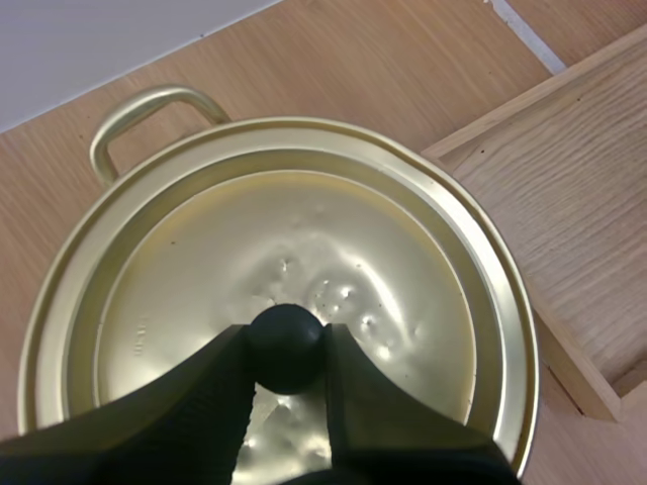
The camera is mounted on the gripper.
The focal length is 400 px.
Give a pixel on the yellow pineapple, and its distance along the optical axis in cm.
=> This image doesn't seem to have a yellow pineapple in it.
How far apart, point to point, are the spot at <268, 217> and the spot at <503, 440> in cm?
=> 11.1 centimetres.
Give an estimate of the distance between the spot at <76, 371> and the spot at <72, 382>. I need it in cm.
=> 0.4 centimetres.
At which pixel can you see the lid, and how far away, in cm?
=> <304, 227>, 14.3 centimetres
